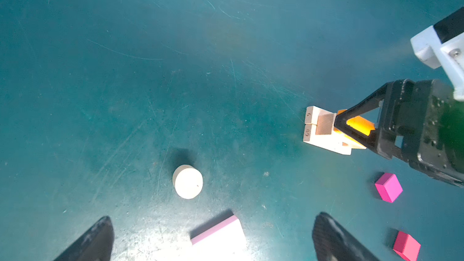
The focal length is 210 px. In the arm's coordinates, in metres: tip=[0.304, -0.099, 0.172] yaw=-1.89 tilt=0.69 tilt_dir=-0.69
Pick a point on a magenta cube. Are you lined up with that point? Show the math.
Magenta cube: pixel (388, 187)
Spot straight below the gripper: (173, 178)
Gap right in the image ~ 0.330 m
Gap up in the image ~ -0.029 m
Image right, in the arm's axes = (cos(yaw), sin(yaw)) = (cos(-1.89), sin(-1.89)) = (-0.314, -0.949)
Image up, in the arm's axes = (-sin(yaw), cos(yaw)) = (0.949, -0.314)
Move = gap right * image right + gap up * image up = 0.330 * (-0.314, -0.949) + (-0.029) * (0.949, -0.314) = (-0.131, -0.304) m
Goal = tip + move = (0.304, -0.099) + (-0.131, -0.304) = (0.173, -0.403) m
Distance to move = sqrt((-0.131)**2 + (-0.304)**2) = 0.331 m
Lined up (within 0.02 m)? 0.331 >= 0.02, so no
